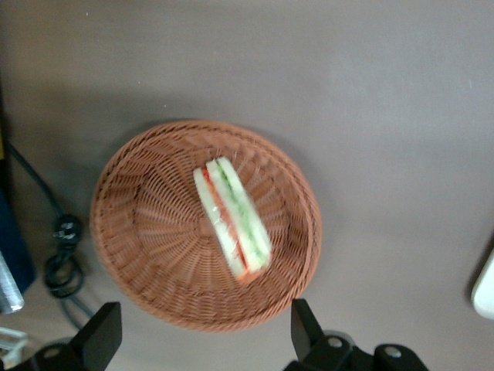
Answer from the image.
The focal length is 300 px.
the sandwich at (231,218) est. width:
1.9 inches
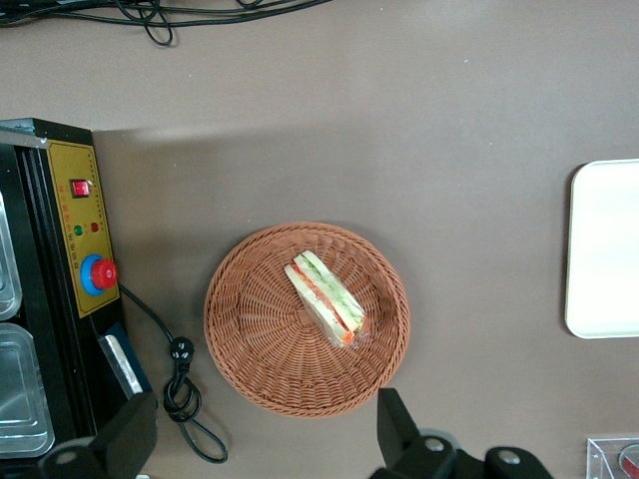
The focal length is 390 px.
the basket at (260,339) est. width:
11.6 inches
